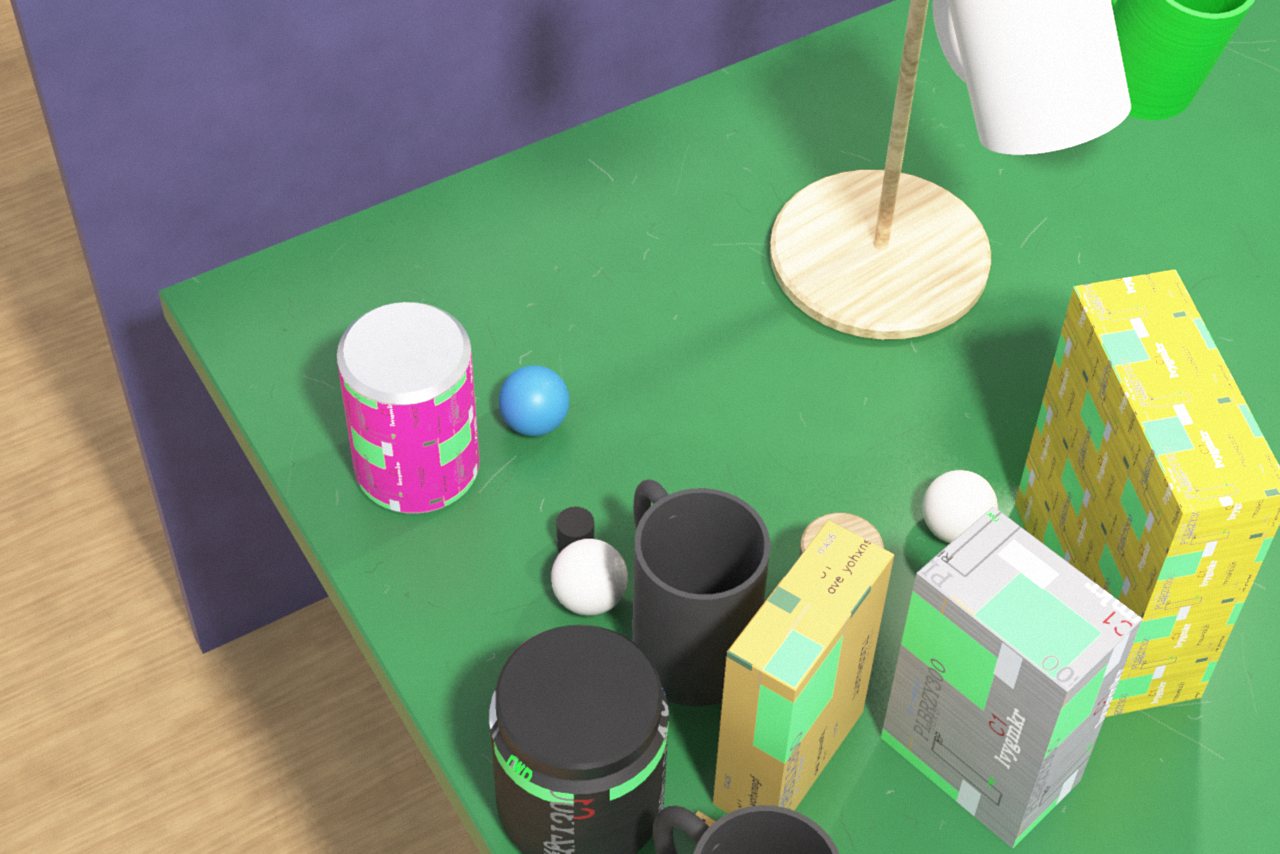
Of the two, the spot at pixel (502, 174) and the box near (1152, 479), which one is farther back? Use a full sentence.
Comparing how far the spot at pixel (502, 174) and the box near (1152, 479) are from the camera, the farther is the spot at pixel (502, 174).
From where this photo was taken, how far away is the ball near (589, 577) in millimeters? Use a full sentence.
Seen from the camera, the ball near (589, 577) lies at a depth of 1126 millimeters.
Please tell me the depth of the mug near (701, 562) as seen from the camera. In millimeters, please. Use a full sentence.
From the viewpoint of this photo, the mug near (701, 562) is 1130 millimeters away.
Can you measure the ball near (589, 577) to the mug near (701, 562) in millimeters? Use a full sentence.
The actual distance between the ball near (589, 577) and the mug near (701, 562) is close to 62 millimeters.
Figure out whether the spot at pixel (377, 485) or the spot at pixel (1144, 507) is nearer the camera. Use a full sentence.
Of the spot at pixel (1144, 507) and the spot at pixel (377, 485), the lower depth value goes to the spot at pixel (1144, 507).
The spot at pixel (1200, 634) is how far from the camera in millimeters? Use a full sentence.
From the viewpoint of this photo, the spot at pixel (1200, 634) is 1071 millimeters away.
